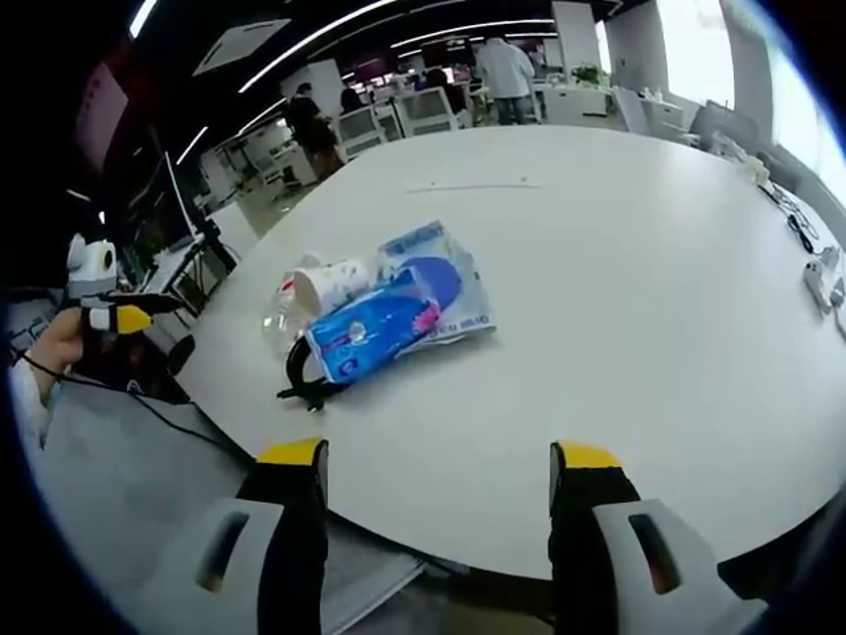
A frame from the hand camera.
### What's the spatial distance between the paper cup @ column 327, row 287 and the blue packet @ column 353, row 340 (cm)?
8.1

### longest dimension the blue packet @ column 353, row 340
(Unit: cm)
13.1

